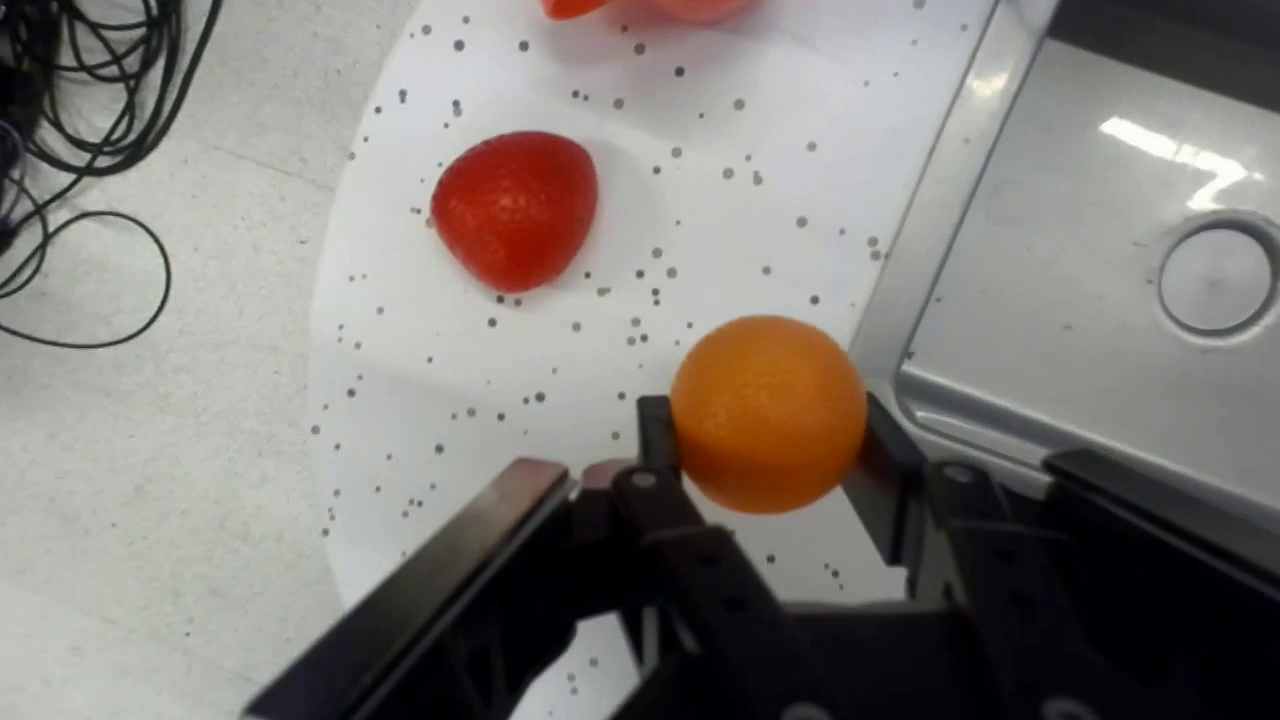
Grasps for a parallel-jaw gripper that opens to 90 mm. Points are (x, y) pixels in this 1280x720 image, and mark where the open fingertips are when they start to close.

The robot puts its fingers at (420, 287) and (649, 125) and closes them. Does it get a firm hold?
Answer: Yes

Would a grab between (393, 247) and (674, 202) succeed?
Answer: Yes

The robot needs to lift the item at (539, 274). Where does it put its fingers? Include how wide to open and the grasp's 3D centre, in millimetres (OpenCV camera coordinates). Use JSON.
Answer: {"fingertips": [[504, 325], [564, 97]], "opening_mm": 68, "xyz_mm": [-30, -42, 213]}

